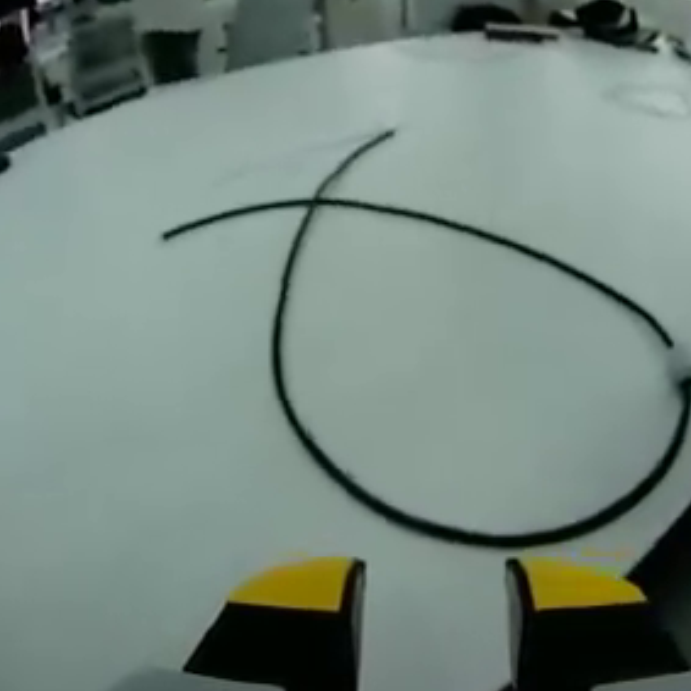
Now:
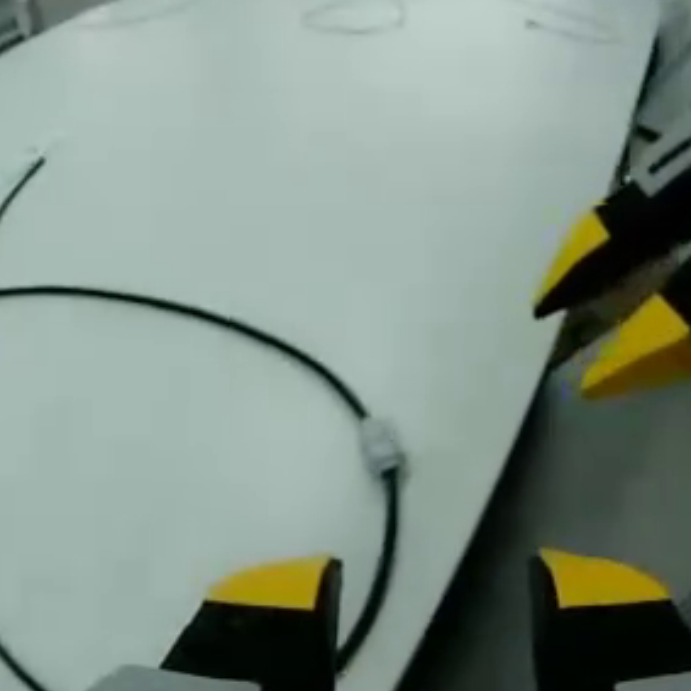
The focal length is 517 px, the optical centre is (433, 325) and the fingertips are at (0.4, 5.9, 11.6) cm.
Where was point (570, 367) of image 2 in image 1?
out of view
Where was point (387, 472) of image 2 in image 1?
[686, 381]
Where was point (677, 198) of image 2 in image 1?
out of view
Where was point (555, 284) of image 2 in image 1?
out of view
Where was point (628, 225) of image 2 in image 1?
out of view
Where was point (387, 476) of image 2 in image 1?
[685, 385]
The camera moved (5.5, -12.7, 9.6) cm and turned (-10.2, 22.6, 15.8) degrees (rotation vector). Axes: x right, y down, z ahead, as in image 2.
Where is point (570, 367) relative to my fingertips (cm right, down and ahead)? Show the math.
In image 1: out of view, so can't triangulate
Depth by eye ≈ 31.5 cm
Right of the camera ≈ 8.6 cm
Down from the camera ≈ 2.6 cm
From the fingertips = (right, down, depth) - fingertips = (8.6, 2.6, 31.5) - (0.4, 5.9, 11.6) = (8.2, -3.3, 19.9) cm
Is that point where the fingertips would close? no
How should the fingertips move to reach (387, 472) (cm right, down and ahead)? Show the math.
In image 1: (686, 381)
Lens distortion: large, but it has little effect on this depth
With the camera's turn undone = (686, 381) rotated by (10.2, -22.6, -15.8) degrees = (460, 250)
Disparity in y = 250 - 472 = -222 px
Pixels from centre = 250 - 325 = -75 px
Depth = (focal length * move down - pixels from centre * move ahead) / disparity = (517 * (-12.7) - (-75) * 9.6) / (-222) = (-6565.9 - (-720)) / (-222) = -5845.9 / (-222) = 26.3 cm
Right of the camera ≈ -2.4 cm
Down from the camera ≈ 7.7 cm
From the fingertips = (right, down, depth) - fingertips = (-2.4, 7.7, 26.3) - (0.4, 5.9, 11.6) = (-2.8, 1.8, 14.7) cm
Is that point where the fingertips would close? no
